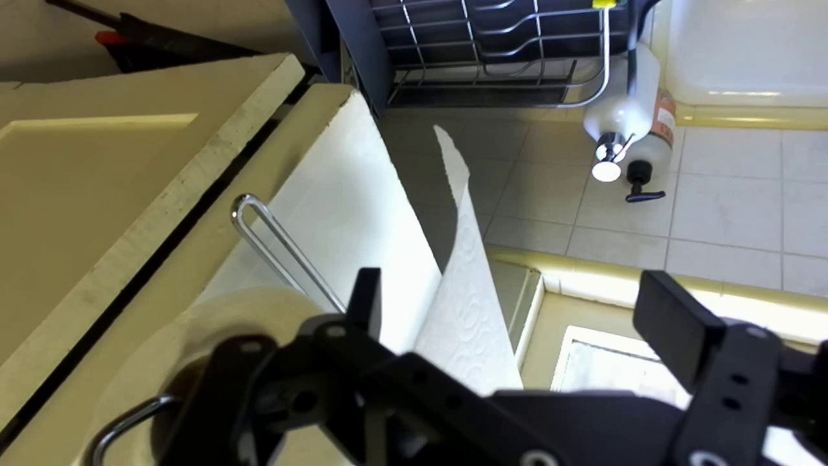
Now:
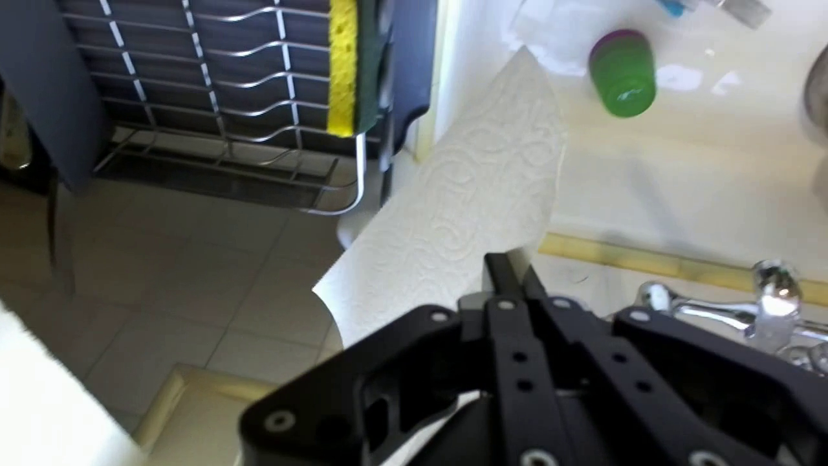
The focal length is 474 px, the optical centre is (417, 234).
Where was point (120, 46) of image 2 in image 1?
[401, 2]
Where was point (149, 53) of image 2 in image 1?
[420, 2]
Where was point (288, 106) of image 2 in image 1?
[533, 19]
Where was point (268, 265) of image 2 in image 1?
[517, 168]
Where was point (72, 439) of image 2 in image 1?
[416, 268]
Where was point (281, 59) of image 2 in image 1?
out of view
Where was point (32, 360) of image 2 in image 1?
[400, 203]
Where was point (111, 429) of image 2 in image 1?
[433, 271]
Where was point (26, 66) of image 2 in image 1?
[351, 26]
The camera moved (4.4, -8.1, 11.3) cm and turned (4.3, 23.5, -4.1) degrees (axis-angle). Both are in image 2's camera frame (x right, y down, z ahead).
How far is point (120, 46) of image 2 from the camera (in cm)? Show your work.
Same point in image 1: (401, 2)
Lens distortion: small
Without the rotation = (401, 2) rotated by (-4.3, -23.5, 4.1) degrees = (214, 17)
Parallax in x = 214 - 120 = 94 px
Pixels from centre = 214 - 417 = -203 px
Depth = (focal length * move right - pixels from centre * move ahead) / parallax = (474 * 4.4 - (-203) * 11.3) / 94 = (2085.6 - (-2293.9)) / 94 = 4379.5 / 94 = 46.6 cm
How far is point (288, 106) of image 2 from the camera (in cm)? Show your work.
Same point in image 1: (533, 19)
Lens distortion: small
Without the rotation = (533, 19) rotated by (-4.3, -23.5, 4.1) degrees = (348, 66)
Parallax in x = 348 - 288 = 60 px
Pixels from centre = 348 - 417 = -69 px
Depth = (focal length * move right - pixels from centre * move ahead) / parallax = (474 * 4.4 - (-69) * 11.3) / 60 = (2085.6 - (-779.7)) / 60 = 2865.3 / 60 = 47.8 cm
